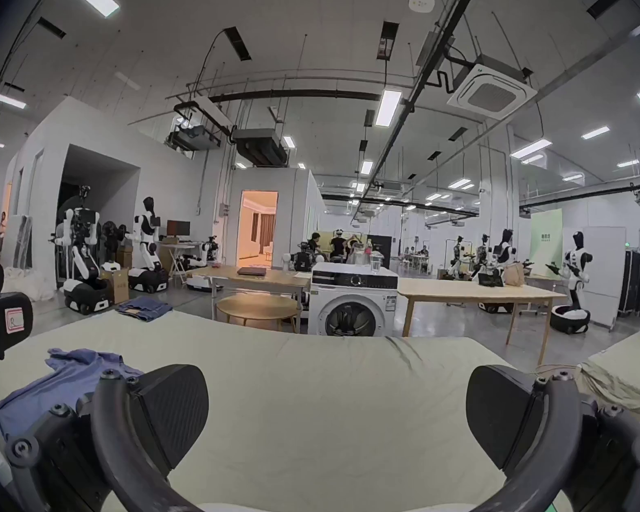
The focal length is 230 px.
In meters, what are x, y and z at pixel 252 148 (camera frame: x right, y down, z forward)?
(-1.709, -2.647, 5.204)

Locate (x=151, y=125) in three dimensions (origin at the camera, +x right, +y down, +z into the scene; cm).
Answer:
(-473.9, -356.1, 464.2)

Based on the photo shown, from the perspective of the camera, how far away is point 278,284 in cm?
156.1

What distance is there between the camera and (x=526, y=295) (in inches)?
53.64

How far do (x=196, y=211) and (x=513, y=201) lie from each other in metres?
8.907

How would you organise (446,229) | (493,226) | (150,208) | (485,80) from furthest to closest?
1. (446,229)
2. (493,226)
3. (150,208)
4. (485,80)

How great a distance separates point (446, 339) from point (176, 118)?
7.123 meters

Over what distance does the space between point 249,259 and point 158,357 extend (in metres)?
6.711

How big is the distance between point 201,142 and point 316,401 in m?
6.308

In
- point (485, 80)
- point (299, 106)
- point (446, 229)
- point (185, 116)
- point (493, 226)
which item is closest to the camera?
point (485, 80)

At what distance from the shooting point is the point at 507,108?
2138 millimetres

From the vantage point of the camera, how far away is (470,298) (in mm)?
1373

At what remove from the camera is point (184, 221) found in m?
5.436

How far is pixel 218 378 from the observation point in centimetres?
63.0

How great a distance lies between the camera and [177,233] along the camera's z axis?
4904 mm

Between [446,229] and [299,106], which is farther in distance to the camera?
[446,229]

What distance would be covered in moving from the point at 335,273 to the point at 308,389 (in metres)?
0.916

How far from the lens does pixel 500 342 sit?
82.73 inches

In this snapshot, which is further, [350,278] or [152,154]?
[152,154]

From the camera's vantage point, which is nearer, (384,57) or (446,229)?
(384,57)

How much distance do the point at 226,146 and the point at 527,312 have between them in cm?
822.9

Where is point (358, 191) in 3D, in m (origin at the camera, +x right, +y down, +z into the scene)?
(1.416, -2.424, 8.329)

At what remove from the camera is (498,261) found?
11.077 feet
